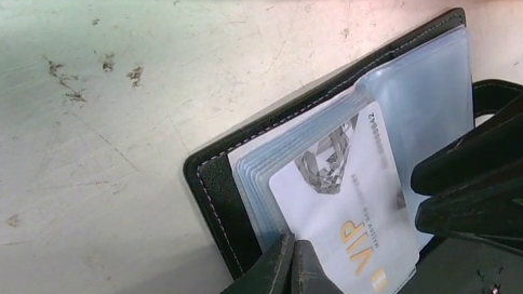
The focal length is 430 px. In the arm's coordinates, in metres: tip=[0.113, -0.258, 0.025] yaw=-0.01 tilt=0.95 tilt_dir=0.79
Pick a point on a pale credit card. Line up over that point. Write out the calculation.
Pale credit card: pixel (337, 194)
Spot straight below the gripper: (272, 238)
Error right in the picture ~ 0.022 m
Error up in the picture ~ 0.015 m
Picture right, in the arm's axes = (cos(yaw), sin(yaw)) = (cos(-0.01), sin(-0.01)) = (1.000, -0.010)
Picture up, in the arm's axes = (-sin(yaw), cos(yaw)) = (0.010, 1.000)
Move = error right * picture right + error up * picture up = 0.022 * (1.000, -0.010) + 0.015 * (0.010, 1.000) = (0.022, 0.015) m
Target = tip + move = (0.113, -0.258) + (0.022, 0.015) = (0.135, -0.243) m
Distance to move = sqrt(0.022**2 + 0.015**2) = 0.027 m
Lined up before the move (within 0.02 m)? 0.027 >= 0.02, so no
